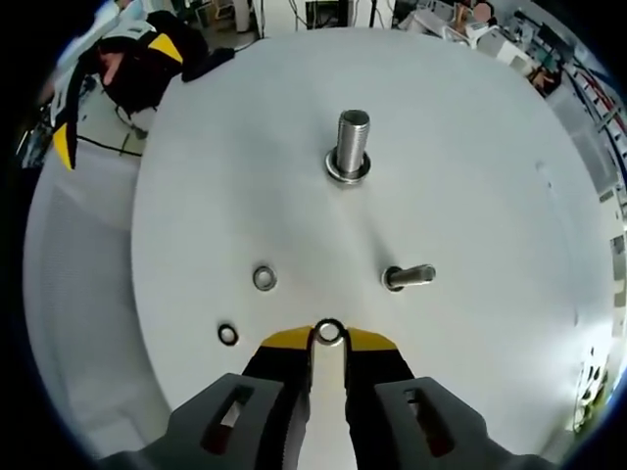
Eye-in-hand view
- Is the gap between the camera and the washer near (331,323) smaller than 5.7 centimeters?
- No.
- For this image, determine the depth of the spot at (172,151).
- 19 centimeters.
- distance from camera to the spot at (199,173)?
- 18 centimeters.
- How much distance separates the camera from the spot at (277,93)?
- 21 centimeters.
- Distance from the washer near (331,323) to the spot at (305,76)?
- 29 centimeters.
